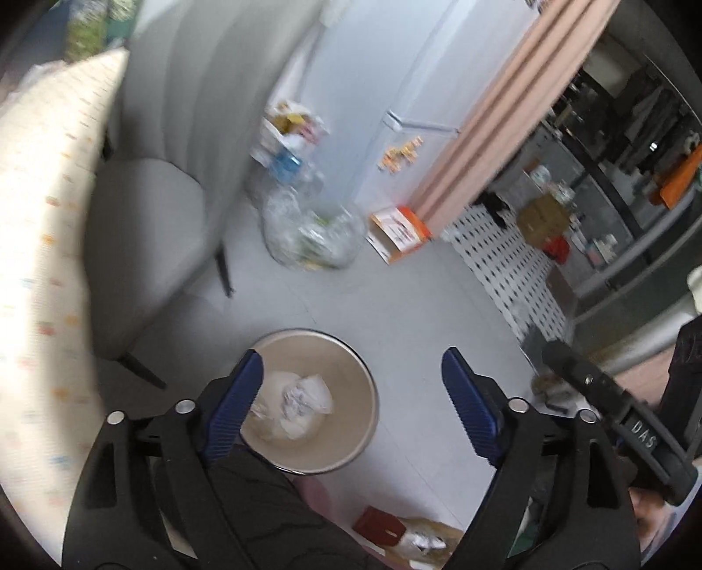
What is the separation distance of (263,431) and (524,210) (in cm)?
266.4

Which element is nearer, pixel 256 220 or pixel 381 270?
pixel 256 220

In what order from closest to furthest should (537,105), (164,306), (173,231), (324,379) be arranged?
(164,306), (173,231), (324,379), (537,105)

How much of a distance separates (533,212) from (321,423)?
2.50 metres

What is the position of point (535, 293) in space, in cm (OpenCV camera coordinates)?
(135.5, 9.4, 164.9)

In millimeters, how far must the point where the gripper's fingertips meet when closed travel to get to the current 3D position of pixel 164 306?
407

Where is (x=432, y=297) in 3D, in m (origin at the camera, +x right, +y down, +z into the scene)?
(0.375, 0.075, 1.208)

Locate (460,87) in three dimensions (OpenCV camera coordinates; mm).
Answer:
(381, -669, 702)

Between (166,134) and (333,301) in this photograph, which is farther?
(333,301)

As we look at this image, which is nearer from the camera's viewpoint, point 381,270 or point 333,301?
point 333,301

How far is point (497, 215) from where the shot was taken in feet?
6.56

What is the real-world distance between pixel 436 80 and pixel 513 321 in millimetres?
1327

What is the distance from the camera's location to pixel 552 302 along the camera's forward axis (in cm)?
171.6

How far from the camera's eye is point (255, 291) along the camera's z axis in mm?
897

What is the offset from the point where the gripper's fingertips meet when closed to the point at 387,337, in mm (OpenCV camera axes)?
(138, 180, 874)

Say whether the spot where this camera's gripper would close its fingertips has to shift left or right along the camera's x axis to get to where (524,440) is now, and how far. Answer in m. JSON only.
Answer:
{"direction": "right", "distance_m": 0.048}

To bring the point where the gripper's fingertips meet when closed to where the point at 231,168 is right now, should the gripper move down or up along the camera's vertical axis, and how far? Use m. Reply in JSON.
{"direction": "up", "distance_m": 0.209}

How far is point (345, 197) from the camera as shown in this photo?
101.7cm

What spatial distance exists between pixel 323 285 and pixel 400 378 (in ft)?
1.49

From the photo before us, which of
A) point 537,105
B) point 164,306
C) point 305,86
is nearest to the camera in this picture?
point 164,306

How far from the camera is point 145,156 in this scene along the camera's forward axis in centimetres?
46.8

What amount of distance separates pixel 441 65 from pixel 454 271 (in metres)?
1.03

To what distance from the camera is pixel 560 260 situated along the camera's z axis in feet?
7.02

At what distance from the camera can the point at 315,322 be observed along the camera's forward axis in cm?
92.7

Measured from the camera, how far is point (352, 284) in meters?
1.07

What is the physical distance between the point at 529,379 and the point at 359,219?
1.25 metres

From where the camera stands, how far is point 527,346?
1.31 meters
